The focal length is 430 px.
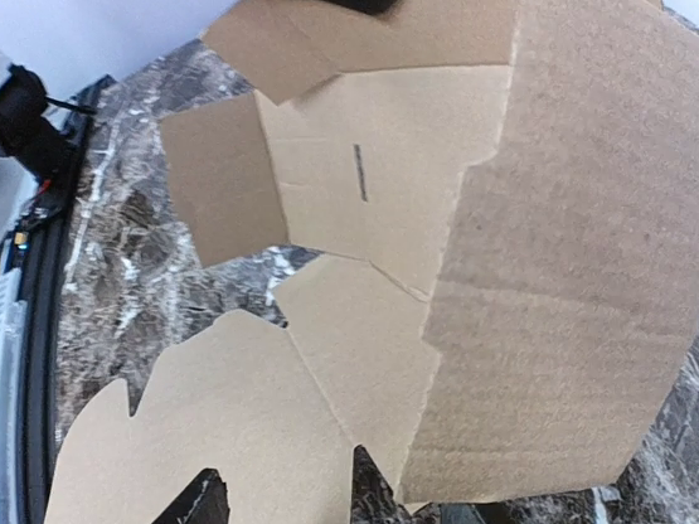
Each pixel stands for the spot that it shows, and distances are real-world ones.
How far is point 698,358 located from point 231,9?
28.9 centimetres

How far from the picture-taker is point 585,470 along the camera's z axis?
74 mm

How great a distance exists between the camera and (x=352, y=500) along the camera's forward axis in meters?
0.197

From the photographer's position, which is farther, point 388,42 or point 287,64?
point 287,64

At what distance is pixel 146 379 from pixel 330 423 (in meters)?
0.137

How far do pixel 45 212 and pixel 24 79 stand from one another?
5.99 inches

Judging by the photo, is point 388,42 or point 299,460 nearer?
point 388,42

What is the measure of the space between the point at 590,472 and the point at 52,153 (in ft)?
1.837

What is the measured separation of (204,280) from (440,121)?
0.682ft

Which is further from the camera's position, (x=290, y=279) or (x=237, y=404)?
(x=290, y=279)

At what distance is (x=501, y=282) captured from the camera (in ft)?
0.202

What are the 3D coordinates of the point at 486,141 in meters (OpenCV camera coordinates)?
(0.048, -0.042, 0.143)

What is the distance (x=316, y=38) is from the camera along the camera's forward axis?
15.8cm

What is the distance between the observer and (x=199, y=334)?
0.272m

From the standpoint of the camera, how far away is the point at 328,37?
0.155 m

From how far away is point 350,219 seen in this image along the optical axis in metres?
0.227

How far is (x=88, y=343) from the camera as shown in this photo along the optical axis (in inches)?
11.62

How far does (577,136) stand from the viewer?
5.6cm

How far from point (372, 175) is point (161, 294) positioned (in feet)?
0.629

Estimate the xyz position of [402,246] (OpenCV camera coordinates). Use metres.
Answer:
(0.026, -0.008, 0.209)

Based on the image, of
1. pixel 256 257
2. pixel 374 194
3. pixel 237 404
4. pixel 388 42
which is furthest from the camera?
pixel 256 257

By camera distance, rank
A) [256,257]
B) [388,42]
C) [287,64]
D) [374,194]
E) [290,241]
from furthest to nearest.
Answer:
1. [256,257]
2. [290,241]
3. [374,194]
4. [287,64]
5. [388,42]

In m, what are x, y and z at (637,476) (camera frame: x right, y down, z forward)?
(0.145, 0.106, 0.164)
